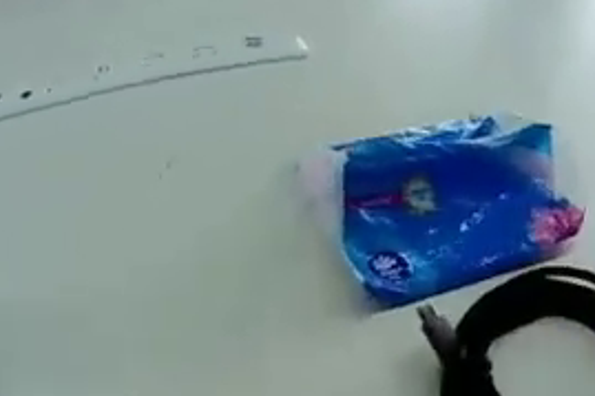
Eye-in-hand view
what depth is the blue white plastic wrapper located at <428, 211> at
About 228 mm from the camera.
